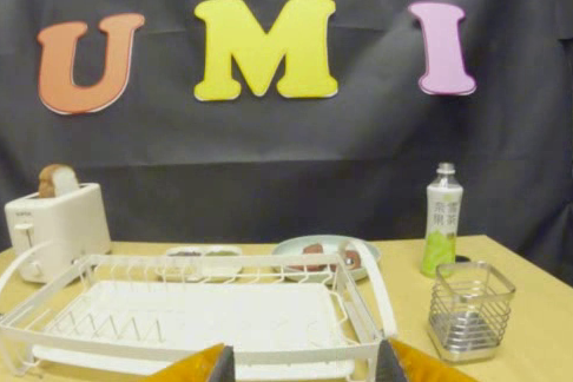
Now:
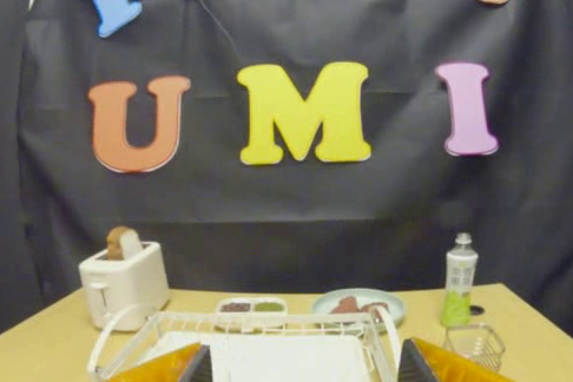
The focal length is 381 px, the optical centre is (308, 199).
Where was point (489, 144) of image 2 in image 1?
[467, 84]
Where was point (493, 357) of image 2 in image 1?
[497, 300]
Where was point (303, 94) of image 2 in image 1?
[265, 27]
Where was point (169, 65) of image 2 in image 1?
[124, 4]
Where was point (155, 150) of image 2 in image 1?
[102, 89]
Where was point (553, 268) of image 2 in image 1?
[537, 222]
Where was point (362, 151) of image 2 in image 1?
[328, 87]
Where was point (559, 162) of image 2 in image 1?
[541, 110]
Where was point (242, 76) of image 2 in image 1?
[200, 9]
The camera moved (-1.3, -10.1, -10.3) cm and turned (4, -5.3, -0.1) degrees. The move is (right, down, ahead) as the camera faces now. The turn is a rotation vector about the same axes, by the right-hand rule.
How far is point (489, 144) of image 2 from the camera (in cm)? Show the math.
Match in image 1: (467, 84)
Lens distortion: too large to triangulate
Estimated depth ≈ 99.5 cm
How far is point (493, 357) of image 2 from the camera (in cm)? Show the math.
Match in image 1: (497, 300)
Lens distortion: too large to triangulate
Estimated depth ≈ 41.8 cm
